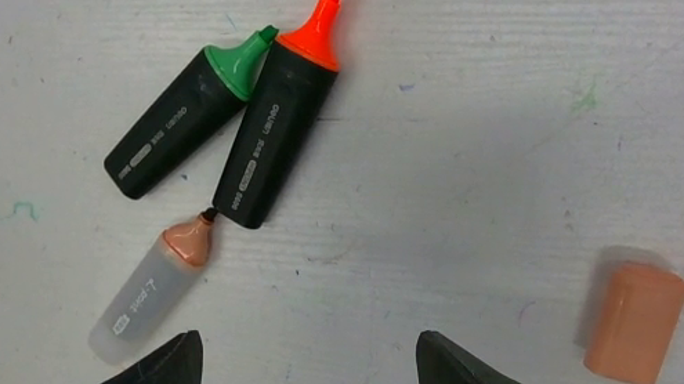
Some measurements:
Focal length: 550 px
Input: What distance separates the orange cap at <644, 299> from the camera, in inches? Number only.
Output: 7.1
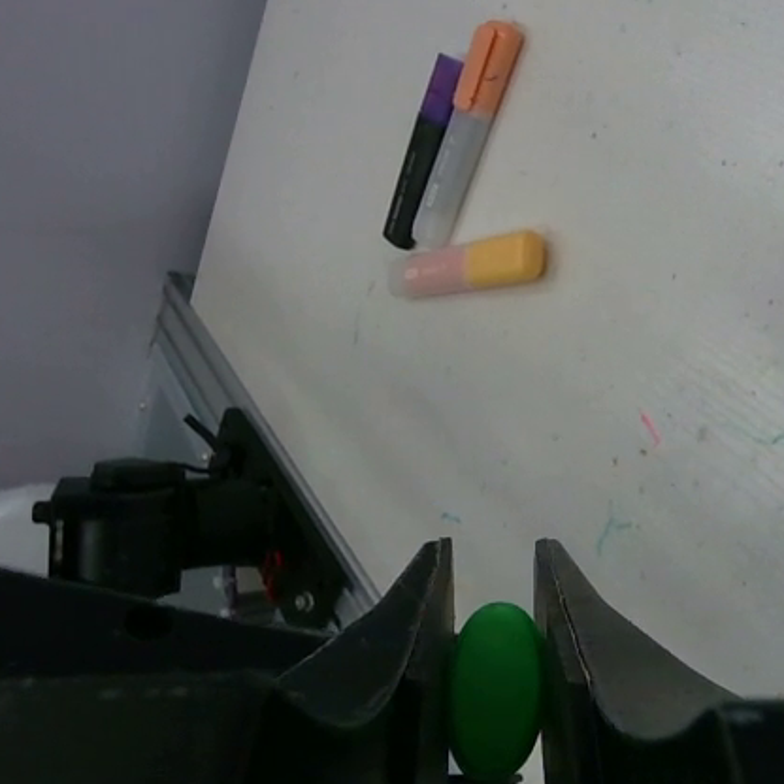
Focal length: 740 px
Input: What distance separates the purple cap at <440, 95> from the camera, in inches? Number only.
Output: 15.4
